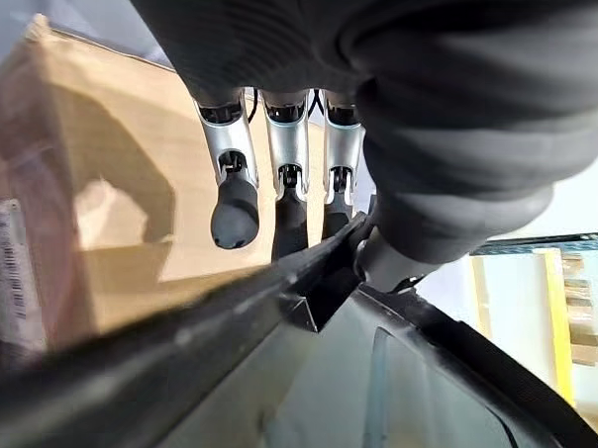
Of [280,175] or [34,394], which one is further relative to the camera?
[280,175]

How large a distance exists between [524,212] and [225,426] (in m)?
0.093

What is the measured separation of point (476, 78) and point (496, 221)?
3.0cm

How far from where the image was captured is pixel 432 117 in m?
0.062

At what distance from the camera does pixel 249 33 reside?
0.077m

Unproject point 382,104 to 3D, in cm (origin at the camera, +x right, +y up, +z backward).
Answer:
(1.8, 2.5, -6.8)

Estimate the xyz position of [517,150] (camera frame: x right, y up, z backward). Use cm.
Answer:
(3.9, 1.3, -5.6)

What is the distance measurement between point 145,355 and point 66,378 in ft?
0.046

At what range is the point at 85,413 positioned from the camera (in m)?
0.052

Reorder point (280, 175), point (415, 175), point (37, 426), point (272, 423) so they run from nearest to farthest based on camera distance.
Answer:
point (37, 426) < point (415, 175) < point (272, 423) < point (280, 175)

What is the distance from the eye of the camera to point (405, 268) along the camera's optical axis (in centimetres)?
9.3

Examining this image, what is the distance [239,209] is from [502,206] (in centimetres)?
9.7

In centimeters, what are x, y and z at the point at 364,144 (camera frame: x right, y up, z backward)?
(1.7, 2.0, -8.0)

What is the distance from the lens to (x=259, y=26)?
0.076m

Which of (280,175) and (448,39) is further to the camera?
(280,175)

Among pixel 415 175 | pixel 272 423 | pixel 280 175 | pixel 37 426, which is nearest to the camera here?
pixel 37 426

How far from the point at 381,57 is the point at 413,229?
0.038 m

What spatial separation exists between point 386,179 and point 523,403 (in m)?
0.198

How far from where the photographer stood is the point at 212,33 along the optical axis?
7.8cm

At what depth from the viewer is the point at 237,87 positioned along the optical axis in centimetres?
10.0

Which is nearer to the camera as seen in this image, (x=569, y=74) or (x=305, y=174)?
(x=569, y=74)

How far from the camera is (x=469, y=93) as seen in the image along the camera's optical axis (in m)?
0.055

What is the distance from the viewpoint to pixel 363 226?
0.104 meters
